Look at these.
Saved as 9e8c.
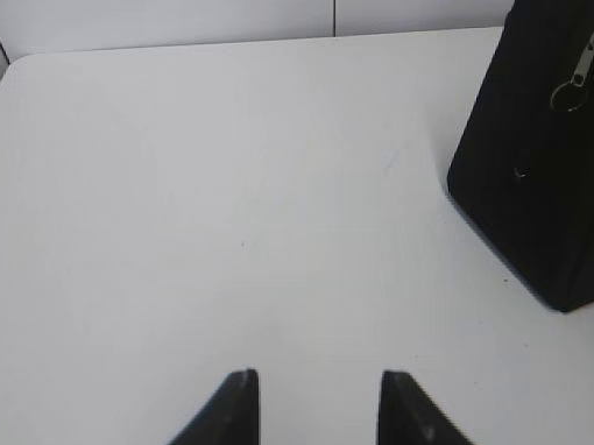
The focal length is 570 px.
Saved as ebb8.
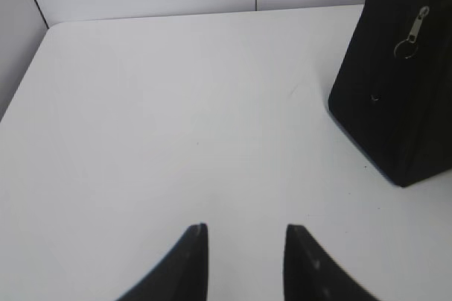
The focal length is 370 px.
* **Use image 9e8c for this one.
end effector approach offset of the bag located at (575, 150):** 10.3 in
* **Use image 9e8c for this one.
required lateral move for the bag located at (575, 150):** right
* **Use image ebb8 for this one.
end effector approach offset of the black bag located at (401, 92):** 10.7 in
